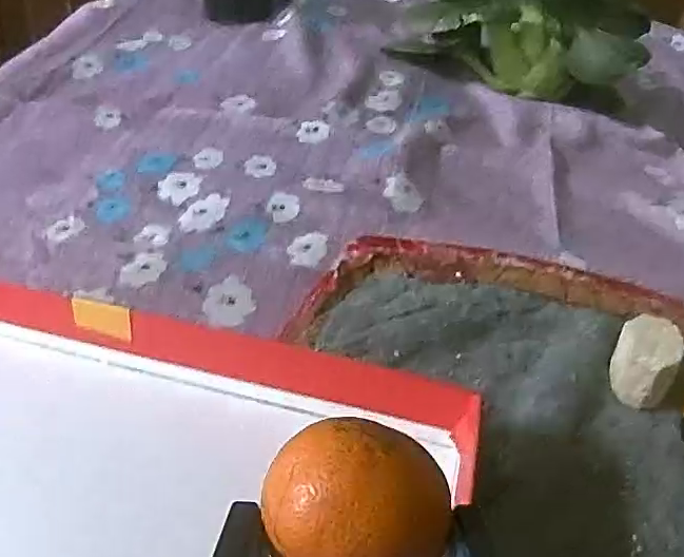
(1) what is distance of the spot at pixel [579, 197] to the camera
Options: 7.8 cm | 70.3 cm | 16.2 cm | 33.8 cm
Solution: 33.8 cm
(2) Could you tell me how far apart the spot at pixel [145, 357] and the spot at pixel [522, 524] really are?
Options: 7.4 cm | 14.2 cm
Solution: 14.2 cm
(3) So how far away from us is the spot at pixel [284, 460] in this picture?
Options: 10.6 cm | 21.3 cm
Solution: 10.6 cm
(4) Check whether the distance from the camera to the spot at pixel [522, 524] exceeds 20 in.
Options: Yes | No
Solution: No
